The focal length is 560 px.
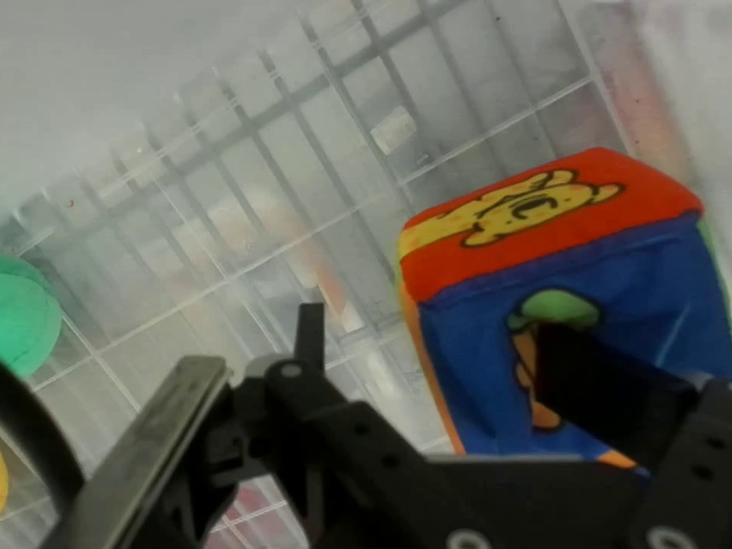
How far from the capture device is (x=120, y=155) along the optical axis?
231 mm

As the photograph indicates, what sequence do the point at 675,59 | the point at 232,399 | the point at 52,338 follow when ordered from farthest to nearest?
the point at 52,338 → the point at 675,59 → the point at 232,399

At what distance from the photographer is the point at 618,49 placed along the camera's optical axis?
196 mm

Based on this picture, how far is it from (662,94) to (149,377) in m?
0.251

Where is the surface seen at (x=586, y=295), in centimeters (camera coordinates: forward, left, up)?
(14.4, -5.5, -0.5)

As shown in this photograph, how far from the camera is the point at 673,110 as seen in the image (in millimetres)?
201

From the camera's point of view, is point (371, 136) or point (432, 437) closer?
point (371, 136)

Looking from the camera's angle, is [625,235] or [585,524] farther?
[625,235]

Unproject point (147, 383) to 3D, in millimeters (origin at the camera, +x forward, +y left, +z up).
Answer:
(276, 110, -55)

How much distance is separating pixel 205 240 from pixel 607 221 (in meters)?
0.162

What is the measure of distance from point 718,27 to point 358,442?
188 millimetres

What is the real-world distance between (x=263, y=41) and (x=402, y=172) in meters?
0.072

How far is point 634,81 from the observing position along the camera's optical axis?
199mm

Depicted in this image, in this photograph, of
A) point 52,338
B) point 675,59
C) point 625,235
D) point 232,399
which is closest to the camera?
point 232,399

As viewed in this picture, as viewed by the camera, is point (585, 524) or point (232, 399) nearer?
point (585, 524)

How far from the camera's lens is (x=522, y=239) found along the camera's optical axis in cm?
15.6

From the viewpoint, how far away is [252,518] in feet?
0.994

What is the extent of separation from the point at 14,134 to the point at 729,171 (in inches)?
11.11

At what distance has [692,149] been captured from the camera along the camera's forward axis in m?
0.205

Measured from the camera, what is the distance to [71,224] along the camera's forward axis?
0.246m

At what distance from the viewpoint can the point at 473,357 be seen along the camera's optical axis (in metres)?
0.150

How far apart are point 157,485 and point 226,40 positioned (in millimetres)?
174

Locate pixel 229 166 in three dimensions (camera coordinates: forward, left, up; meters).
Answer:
(0.228, 0.056, 0.044)
